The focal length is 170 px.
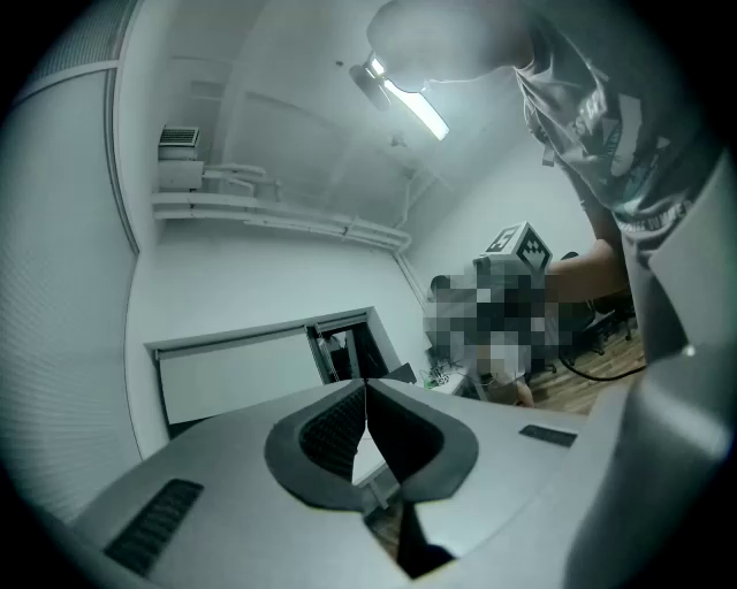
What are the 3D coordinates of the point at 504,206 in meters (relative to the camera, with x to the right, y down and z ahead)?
(1.713, -1.106, 1.642)

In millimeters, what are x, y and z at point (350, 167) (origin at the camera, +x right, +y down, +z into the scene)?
(-166, -1569, 1815)

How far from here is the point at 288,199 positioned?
6.049 ft

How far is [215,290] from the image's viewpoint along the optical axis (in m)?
1.157

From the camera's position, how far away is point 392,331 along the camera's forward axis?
193.9 cm

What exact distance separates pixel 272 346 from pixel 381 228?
6.524 ft

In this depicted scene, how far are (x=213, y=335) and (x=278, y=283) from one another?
2.310 feet

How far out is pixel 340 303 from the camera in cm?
178.3

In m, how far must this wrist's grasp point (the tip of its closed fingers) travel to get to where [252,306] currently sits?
1.481

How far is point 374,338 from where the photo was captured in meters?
2.015

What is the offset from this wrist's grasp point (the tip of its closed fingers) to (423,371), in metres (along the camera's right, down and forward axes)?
(0.666, 0.799, 1.743)

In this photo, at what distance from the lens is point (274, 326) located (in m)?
1.335

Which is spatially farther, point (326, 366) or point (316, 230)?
point (316, 230)

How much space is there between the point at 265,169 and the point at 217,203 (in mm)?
665

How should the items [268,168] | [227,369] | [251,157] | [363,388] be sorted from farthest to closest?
[268,168] → [251,157] → [227,369] → [363,388]

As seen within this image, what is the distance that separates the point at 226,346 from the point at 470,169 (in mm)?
3407

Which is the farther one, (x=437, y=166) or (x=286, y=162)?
(x=437, y=166)

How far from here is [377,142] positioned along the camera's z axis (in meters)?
1.636

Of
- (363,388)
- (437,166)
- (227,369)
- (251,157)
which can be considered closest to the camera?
(363,388)

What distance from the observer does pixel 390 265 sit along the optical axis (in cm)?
268.3

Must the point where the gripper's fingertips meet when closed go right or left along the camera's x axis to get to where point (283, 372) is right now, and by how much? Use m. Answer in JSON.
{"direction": "left", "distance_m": 0.662}

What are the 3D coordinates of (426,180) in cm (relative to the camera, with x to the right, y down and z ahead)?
(96.8, -182.4, 232.7)

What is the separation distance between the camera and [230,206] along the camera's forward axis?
1.263 metres

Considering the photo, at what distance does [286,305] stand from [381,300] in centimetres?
112.8

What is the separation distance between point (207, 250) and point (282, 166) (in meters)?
1.140

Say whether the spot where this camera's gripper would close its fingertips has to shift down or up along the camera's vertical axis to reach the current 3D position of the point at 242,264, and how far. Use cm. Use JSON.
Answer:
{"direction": "up", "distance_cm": 35.8}

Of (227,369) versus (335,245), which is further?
(335,245)
